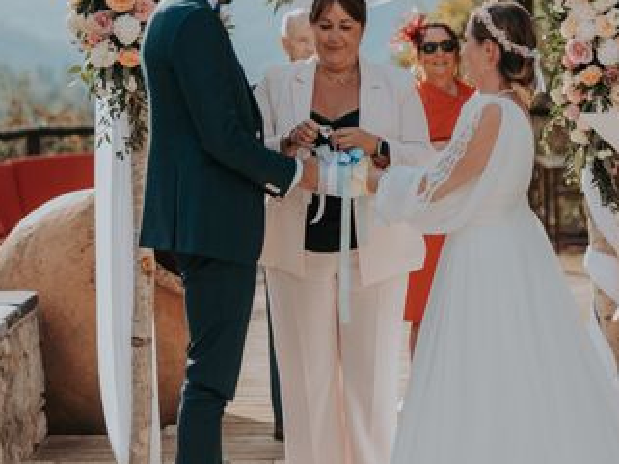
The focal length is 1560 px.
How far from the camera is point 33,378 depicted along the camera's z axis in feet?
21.1

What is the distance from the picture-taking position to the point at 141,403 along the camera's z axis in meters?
5.64

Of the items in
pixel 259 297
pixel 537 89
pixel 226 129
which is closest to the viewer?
pixel 226 129

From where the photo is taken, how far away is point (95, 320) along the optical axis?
6703 millimetres

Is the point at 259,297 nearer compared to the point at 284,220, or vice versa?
the point at 284,220

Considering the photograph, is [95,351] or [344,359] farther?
[95,351]

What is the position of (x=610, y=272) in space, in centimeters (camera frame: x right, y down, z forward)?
(111, 15, 572)

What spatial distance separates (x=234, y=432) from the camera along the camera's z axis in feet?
22.5

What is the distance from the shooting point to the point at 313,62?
5.01m

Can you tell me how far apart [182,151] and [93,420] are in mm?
2751

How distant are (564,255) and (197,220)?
381 inches

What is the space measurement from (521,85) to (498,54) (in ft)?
0.40

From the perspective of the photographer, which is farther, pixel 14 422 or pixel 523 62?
pixel 14 422

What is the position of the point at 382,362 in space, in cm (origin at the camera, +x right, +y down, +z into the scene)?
(24, 42, 503)

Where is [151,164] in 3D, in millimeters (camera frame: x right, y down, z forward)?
(-441, -189, 4372)

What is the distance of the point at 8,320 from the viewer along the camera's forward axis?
593 cm

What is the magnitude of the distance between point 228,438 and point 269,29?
5.78ft

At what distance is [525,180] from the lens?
439 cm

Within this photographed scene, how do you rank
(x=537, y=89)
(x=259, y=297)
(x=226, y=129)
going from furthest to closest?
1. (x=259, y=297)
2. (x=537, y=89)
3. (x=226, y=129)

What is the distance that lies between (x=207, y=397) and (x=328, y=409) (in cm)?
73

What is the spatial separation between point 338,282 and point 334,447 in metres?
0.53

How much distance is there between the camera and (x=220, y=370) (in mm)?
4383

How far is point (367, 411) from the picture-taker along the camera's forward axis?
5.03 meters
